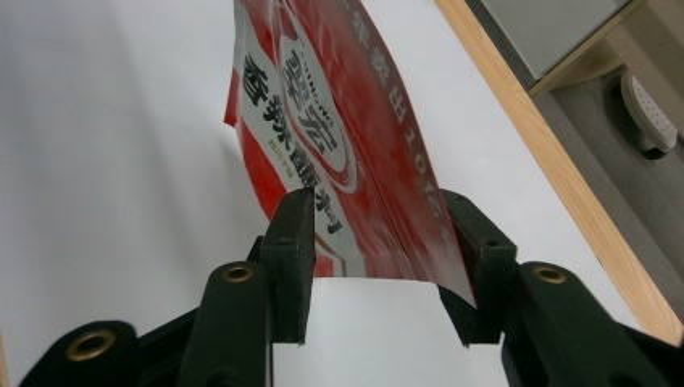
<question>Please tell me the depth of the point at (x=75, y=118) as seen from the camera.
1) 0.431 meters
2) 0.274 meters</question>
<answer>2)</answer>
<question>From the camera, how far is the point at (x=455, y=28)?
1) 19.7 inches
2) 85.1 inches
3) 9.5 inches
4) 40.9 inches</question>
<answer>1)</answer>
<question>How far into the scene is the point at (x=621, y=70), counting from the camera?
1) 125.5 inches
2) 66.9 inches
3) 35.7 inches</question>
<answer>2)</answer>
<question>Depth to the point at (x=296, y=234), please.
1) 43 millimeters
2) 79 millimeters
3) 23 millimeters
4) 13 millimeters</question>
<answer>2)</answer>
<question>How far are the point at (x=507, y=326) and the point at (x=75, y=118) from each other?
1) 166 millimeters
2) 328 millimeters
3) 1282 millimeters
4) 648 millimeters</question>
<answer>2)</answer>
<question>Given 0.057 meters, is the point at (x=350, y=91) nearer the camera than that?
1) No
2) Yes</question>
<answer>1)</answer>
